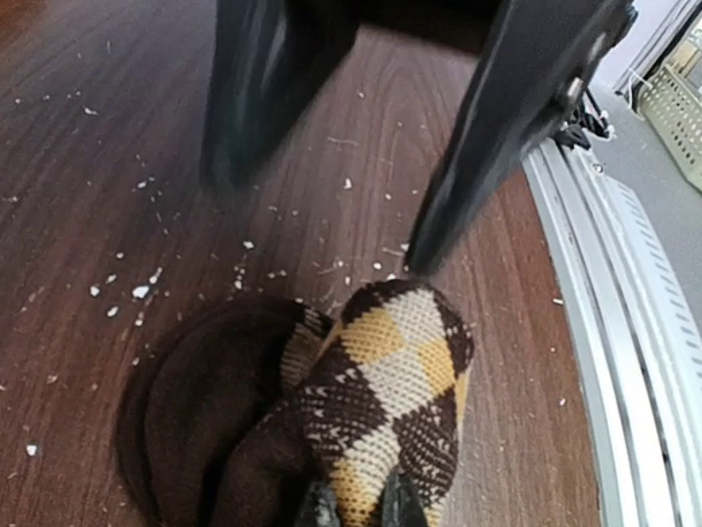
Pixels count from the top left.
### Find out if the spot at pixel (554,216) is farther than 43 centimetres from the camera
No.

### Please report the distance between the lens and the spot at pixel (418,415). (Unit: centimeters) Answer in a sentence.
From where the picture was taken, the spot at pixel (418,415) is about 9.6 centimetres away.

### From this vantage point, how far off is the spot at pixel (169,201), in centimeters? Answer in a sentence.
Seen from the camera, the spot at pixel (169,201) lies at a depth of 16.2 centimetres.

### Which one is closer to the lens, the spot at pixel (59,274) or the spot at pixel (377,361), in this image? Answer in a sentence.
Of the two, the spot at pixel (59,274) and the spot at pixel (377,361), the one nearest the camera is the spot at pixel (377,361).

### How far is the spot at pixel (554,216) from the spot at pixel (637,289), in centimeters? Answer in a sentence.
The spot at pixel (637,289) lies at a distance from the spot at pixel (554,216) of about 7.3 centimetres.

